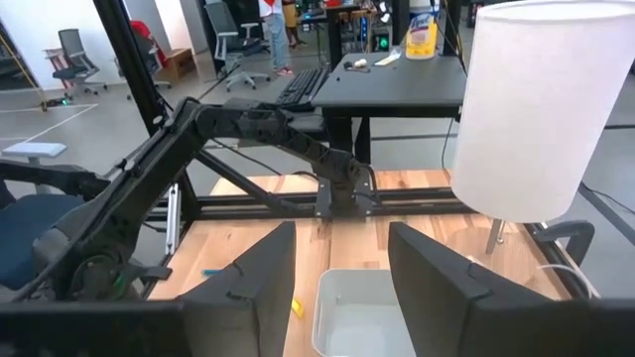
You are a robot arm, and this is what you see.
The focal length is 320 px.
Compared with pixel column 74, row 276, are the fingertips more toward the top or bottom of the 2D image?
top
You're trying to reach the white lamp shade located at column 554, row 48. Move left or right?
right
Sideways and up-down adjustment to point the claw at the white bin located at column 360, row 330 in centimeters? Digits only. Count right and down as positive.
[+6.0, +33.3]
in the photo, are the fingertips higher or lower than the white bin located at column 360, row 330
higher
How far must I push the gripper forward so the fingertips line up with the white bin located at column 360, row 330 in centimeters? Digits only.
28.6
